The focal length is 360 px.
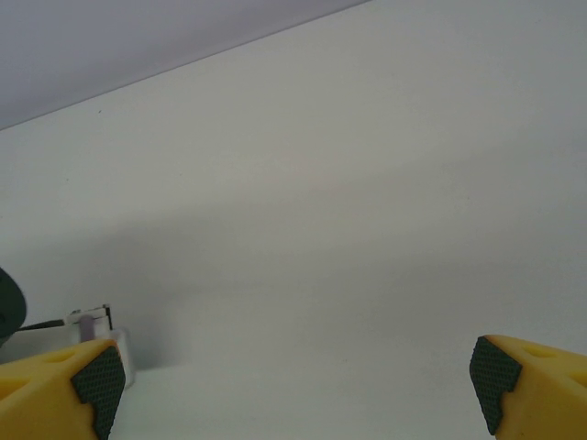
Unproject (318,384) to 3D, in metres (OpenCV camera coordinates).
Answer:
(0.016, 0.111, 0.239)

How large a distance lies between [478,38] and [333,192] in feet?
0.761

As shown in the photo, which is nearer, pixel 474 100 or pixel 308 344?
pixel 308 344

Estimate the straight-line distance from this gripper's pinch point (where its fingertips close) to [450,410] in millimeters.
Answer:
164

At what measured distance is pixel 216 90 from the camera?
47.8cm

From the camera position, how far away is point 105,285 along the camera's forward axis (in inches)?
13.84

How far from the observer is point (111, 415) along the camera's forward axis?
0.294 feet

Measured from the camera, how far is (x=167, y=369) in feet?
0.923

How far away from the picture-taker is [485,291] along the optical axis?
23.7 cm

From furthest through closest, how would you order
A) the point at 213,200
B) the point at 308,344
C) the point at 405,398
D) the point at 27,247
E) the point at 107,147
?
the point at 107,147 > the point at 27,247 > the point at 213,200 > the point at 308,344 > the point at 405,398

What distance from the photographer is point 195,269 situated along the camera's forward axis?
0.326 metres

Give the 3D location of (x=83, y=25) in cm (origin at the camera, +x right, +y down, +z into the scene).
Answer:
(-31.6, -29.0, 52.9)

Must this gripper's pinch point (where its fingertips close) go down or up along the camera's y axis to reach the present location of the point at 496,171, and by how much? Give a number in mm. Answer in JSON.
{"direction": "up", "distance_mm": 73}

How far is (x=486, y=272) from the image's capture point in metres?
0.243

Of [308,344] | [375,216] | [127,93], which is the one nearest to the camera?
[308,344]

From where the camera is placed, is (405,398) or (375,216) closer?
(405,398)

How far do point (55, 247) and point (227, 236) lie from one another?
227 millimetres

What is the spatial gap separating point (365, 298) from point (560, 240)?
13.6cm

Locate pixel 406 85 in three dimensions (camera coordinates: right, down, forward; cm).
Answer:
(11.4, -13.7, 36.6)

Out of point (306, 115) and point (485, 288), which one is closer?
point (485, 288)

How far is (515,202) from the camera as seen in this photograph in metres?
0.262

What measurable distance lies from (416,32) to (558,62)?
0.151m

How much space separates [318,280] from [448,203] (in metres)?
0.118

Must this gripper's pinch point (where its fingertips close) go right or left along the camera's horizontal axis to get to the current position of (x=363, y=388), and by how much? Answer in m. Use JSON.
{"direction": "right", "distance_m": 0.043}

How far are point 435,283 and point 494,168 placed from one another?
11.0cm

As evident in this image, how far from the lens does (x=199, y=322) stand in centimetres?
29.5

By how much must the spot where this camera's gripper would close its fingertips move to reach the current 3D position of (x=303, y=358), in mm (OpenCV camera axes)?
(4, 63, 158)
